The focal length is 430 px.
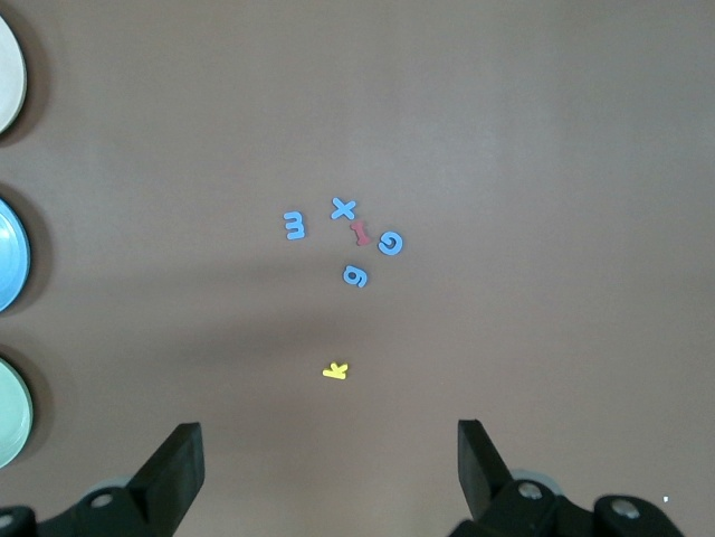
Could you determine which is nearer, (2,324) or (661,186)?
(661,186)

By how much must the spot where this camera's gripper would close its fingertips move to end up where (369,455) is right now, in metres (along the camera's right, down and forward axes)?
(0.025, 0.215, 0.475)

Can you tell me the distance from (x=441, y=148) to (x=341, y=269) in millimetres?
210

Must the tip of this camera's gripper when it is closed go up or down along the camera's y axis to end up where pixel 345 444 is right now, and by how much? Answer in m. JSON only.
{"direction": "down", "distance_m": 0.198}

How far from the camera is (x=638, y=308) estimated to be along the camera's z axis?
0.60 m

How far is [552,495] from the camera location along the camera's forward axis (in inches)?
3.99

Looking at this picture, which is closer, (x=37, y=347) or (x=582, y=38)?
(x=582, y=38)

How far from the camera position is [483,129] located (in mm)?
567

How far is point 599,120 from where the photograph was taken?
56.2cm

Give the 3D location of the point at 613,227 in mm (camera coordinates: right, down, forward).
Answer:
(345, -58, 582)

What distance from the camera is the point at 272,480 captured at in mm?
648

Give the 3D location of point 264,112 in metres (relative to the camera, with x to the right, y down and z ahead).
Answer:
(-0.126, -0.208, 0.570)

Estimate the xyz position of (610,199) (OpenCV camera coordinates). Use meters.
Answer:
(0.337, -0.095, 0.577)

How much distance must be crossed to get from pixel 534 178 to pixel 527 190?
1.8 centimetres

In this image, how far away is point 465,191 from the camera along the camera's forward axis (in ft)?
1.90

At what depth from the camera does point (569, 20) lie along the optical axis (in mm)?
545

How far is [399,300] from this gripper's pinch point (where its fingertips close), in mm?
445

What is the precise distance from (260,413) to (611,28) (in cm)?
70.2

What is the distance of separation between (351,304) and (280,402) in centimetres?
17.8

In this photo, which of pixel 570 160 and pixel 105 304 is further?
pixel 105 304

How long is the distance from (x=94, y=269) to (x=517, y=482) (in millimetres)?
650

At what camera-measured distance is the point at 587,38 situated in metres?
0.55

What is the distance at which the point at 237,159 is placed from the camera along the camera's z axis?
579 millimetres

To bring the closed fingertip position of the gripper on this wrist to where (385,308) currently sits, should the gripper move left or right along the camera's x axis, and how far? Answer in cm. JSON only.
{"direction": "right", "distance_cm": 4.7}

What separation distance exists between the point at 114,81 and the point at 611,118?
2.156 ft
